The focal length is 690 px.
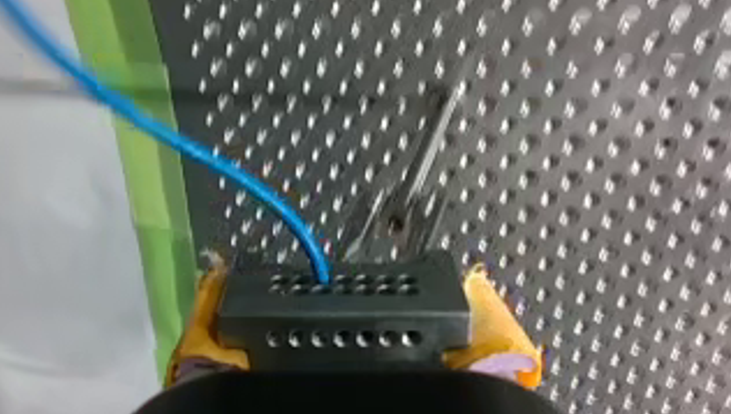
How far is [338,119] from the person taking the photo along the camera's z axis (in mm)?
363

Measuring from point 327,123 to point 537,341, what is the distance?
0.172 metres

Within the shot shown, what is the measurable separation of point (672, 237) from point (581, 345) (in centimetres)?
8.1

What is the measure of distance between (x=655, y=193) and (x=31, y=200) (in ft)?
1.241

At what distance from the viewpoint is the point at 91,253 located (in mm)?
465

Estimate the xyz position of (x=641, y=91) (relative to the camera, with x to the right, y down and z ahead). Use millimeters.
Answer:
(124, -52, 322)

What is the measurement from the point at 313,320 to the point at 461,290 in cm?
2.6

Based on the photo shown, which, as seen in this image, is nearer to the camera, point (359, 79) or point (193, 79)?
point (359, 79)

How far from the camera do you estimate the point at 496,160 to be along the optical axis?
0.354m

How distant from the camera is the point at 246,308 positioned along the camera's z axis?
0.366 ft

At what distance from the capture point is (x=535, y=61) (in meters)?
0.327

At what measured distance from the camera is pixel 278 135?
377mm

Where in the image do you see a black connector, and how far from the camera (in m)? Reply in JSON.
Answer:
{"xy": [343, 320], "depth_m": 0.110}

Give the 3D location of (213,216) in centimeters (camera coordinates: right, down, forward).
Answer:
(-9.1, 0.6, 41.5)

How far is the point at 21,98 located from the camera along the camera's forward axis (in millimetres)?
410

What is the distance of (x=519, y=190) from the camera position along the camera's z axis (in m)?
0.359

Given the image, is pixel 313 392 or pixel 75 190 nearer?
pixel 313 392

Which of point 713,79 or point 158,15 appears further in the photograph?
point 158,15
